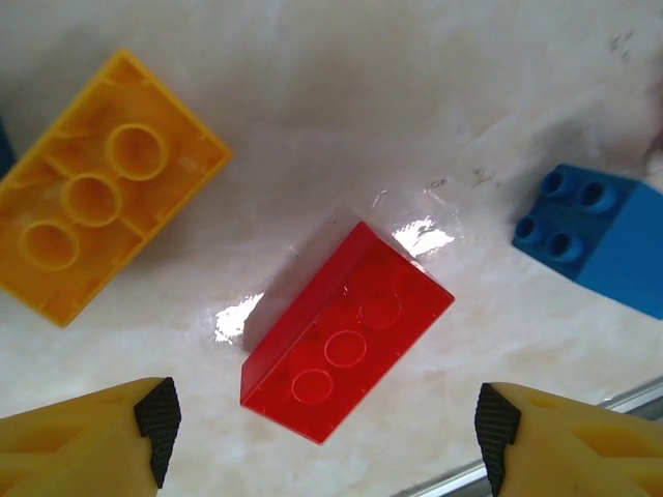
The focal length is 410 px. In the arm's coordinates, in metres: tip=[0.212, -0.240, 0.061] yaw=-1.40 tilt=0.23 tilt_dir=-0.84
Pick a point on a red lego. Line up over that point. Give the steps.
Red lego: at (367, 305)
Where the gripper would land: (310, 342)
Error right in the image ≈ 0.016 m
Error up in the image ≈ 0.010 m
Image right, in the arm's axes = (cos(yaw), sin(yaw)) = (cos(-1.40), sin(-1.40)) = (0.170, -0.985)
Image up, in the arm's axes = (-sin(yaw), cos(yaw)) = (0.985, 0.170)
Move = error right × image right + error up × image up = 0.016 × (0.170, -0.985) + 0.010 × (0.985, 0.170) = (0.013, -0.014) m
Goal = tip + move = (0.212, -0.240) + (0.013, -0.014) = (0.225, -0.254) m
Length of the move = √(0.013² + (-0.014)²) = 0.019 m
Lined up already (within 0.02 m)? 0.019 < 0.02, so yes
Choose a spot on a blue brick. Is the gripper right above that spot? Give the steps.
Blue brick: at (593, 227)
Where the gripper would land: (310, 342)
Error right in the image ≈ 0.079 m
Error up in the image ≈ 0.033 m
Image right, in the arm's axes = (cos(yaw), sin(yaw)) = (cos(-1.40), sin(-1.40)) = (0.170, -0.985)
Image up, in the arm's axes = (-sin(yaw), cos(yaw)) = (0.985, 0.170)
Move = error right × image right + error up × image up = 0.079 × (0.170, -0.985) + 0.033 × (0.985, 0.170) = (0.046, -0.072) m
Goal = tip + move = (0.212, -0.240) + (0.046, -0.072) = (0.258, -0.312) m
Length of the move = √(0.046² + (-0.072)²) = 0.085 m
Lined up (within 0.02 m)? 0.085 ≥ 0.02, so no
